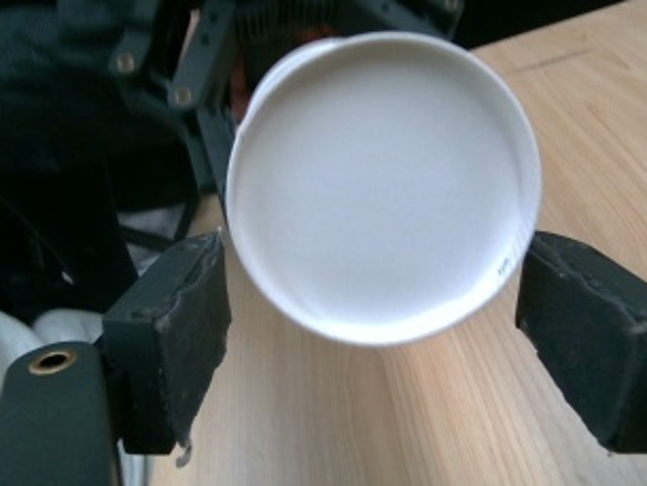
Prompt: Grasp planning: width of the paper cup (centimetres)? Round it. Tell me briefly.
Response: Just about 6 centimetres.

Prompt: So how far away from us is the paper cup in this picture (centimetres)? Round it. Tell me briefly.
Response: Roughly 9 centimetres.

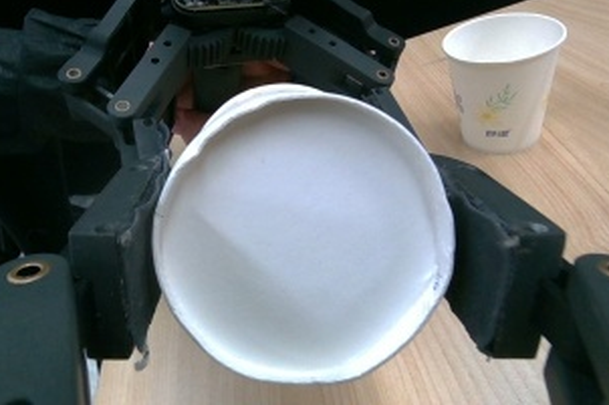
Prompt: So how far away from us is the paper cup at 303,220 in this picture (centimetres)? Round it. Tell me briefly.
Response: Roughly 8 centimetres.

